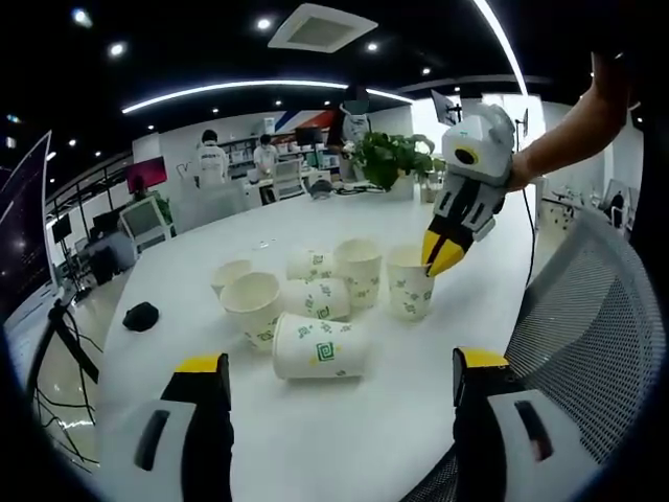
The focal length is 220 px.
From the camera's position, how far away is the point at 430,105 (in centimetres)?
451.5

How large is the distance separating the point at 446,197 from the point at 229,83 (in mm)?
4067

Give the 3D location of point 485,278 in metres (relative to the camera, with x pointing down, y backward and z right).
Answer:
(0.049, -0.325, 0.255)

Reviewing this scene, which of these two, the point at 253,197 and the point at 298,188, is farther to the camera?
the point at 298,188

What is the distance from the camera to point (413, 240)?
51.1 centimetres

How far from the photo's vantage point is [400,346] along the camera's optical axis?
0.240 meters

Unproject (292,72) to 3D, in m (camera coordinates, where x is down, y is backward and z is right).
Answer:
(-3.349, -3.102, -0.897)

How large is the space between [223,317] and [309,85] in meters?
4.812

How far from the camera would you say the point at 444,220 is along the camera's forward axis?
9.11 inches

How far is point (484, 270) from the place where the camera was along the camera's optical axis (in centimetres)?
34.9

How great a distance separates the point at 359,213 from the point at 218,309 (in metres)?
0.572

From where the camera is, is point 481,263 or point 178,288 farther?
point 178,288

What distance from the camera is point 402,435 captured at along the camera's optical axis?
14.0 centimetres

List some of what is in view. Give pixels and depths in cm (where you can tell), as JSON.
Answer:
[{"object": "small cup", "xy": [227, 276]}, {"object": "upright cup", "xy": [410, 283], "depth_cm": 24.6}, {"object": "white table", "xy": [418, 367], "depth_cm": 20.8}]

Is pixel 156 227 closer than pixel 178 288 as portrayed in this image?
No

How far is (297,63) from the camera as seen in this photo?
9.229 ft

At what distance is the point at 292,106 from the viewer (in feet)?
16.060

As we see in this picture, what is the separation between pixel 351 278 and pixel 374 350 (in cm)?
9.7
